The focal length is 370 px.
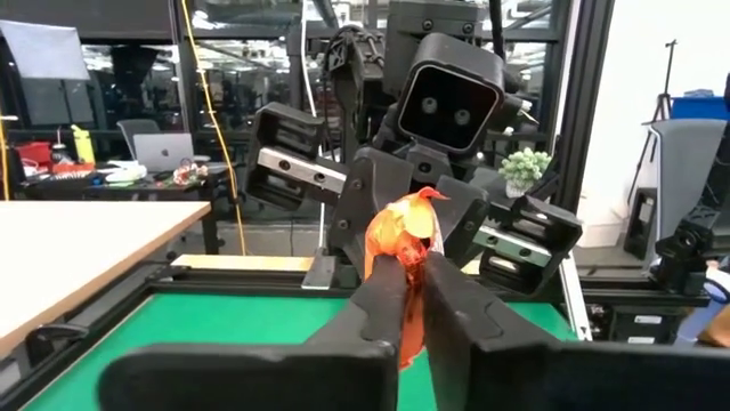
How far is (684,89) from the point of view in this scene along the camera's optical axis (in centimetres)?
280.2

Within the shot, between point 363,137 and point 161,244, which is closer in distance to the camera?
point 363,137

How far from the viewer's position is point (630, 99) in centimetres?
288.4

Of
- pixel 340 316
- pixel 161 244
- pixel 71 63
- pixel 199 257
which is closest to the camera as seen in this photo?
pixel 340 316

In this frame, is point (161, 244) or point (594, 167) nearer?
point (161, 244)

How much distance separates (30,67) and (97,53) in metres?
0.564

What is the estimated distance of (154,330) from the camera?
22.15 inches

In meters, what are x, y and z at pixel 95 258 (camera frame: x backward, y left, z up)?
(-0.752, 0.562, -0.102)

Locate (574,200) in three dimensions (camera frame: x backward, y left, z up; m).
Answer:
(-0.601, -0.338, 0.014)

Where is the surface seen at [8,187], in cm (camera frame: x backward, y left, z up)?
(-169.7, 166.9, 9.9)

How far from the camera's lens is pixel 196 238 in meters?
2.340

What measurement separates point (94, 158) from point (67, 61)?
1.129m

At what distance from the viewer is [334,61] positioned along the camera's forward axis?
479 millimetres

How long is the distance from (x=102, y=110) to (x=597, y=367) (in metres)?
4.040

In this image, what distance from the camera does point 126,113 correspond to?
3245 millimetres

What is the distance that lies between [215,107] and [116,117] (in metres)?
0.832

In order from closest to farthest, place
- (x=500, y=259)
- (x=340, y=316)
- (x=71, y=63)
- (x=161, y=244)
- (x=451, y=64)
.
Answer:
1. (x=340, y=316)
2. (x=451, y=64)
3. (x=500, y=259)
4. (x=161, y=244)
5. (x=71, y=63)

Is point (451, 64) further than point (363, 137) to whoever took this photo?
No

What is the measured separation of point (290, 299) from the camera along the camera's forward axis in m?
0.652

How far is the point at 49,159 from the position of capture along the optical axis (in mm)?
2184

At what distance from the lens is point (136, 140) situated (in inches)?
82.52

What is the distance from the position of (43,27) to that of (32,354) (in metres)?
3.129

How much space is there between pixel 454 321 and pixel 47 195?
7.499 ft
